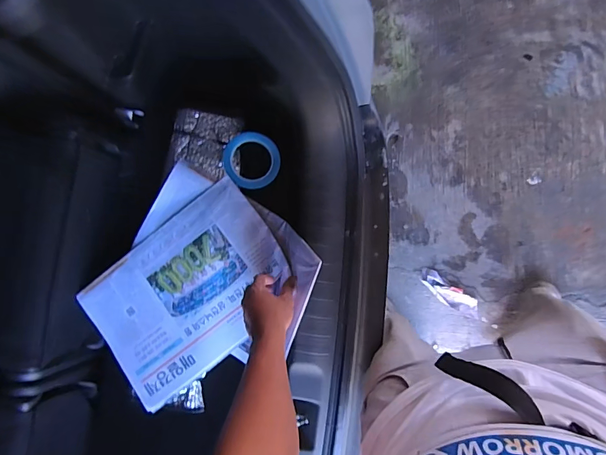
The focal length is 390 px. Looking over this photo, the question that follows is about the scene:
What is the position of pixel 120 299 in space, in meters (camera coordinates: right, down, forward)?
(-0.368, 0.145, 0.776)

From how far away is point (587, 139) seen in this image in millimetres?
1274

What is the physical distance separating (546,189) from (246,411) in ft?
4.074

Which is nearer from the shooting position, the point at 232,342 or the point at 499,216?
the point at 232,342

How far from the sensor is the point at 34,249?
0.671 m

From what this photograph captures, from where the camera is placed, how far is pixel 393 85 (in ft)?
4.487

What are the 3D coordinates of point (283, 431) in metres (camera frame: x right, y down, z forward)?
(-0.021, 0.220, 0.419)

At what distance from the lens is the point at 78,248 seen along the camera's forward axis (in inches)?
29.94

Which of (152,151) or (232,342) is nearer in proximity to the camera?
(232,342)

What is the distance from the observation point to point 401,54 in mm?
1372

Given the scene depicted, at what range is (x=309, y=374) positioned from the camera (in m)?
0.673

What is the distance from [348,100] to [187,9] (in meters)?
0.342

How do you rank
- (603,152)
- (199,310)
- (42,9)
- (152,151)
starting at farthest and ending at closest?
(603,152)
(152,151)
(199,310)
(42,9)

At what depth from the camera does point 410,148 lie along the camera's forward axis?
4.409 ft

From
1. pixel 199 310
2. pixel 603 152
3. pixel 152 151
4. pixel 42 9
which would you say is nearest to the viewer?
pixel 42 9

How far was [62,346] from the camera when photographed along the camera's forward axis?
2.411ft

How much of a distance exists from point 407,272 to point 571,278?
1.643 feet

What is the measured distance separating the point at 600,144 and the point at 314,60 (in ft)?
3.965

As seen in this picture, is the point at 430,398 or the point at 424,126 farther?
the point at 424,126

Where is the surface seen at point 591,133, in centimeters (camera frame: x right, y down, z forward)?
(93.2, -30.2, 127.2)

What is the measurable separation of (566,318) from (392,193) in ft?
2.505

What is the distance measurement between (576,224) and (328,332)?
3.383ft

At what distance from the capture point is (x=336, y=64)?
21.36 inches
